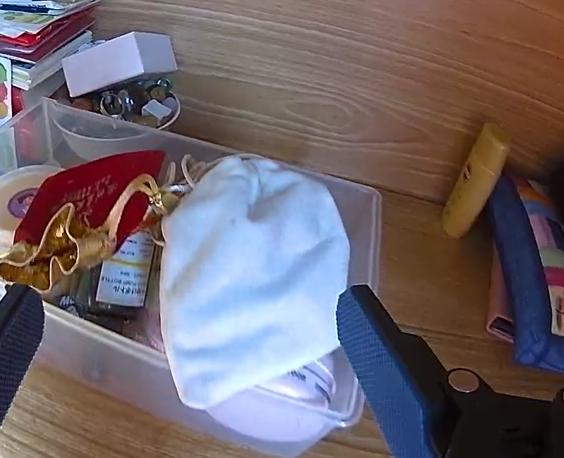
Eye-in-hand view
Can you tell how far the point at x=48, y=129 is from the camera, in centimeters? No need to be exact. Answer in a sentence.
The point at x=48, y=129 is at a depth of 30 cm.

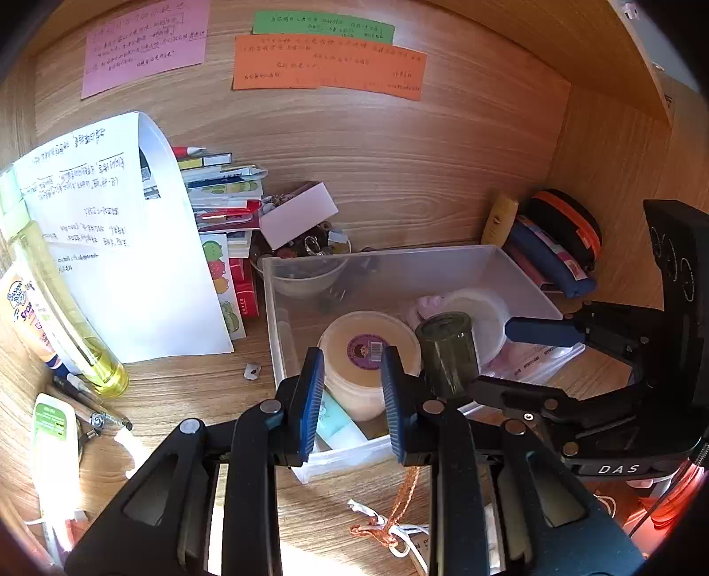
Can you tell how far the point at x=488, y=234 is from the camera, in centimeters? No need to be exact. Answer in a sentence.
The point at x=488, y=234 is at a depth of 40 cm.

